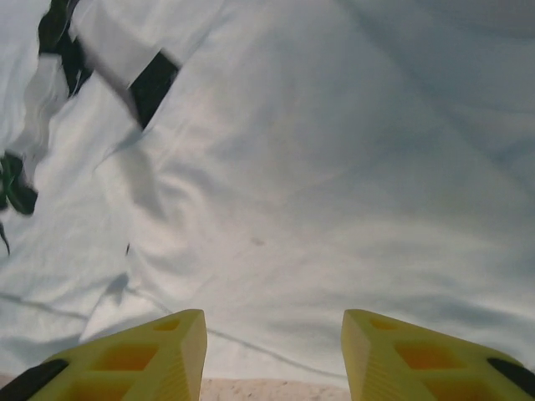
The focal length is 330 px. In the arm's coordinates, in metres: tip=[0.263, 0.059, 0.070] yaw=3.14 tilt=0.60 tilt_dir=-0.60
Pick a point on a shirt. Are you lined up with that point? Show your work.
Shirt: at (334, 184)
Going straight down, the gripper lands at: (339, 266)
Offset right in the picture: about -0.002 m
Offset up in the picture: about 0.036 m
Picture right, in the arm's axes = (cos(yaw), sin(yaw)) = (cos(3.14), sin(3.14)) = (-1.000, 0.002)
Picture up, in the arm's axes = (-sin(yaw), cos(yaw)) = (-0.002, -1.000)
Move = offset right * picture right + offset up * picture up = -0.002 * (-1.000, 0.002) + 0.036 * (-0.002, -1.000) = (0.002, -0.036) m
Target = tip + move = (0.263, 0.059) + (0.002, -0.036) = (0.265, 0.023) m
Distance to move = sqrt(0.002^2 + (-0.036)^2) = 0.036 m
Lined up (within 0.02 m)? 0.036 >= 0.02, so no
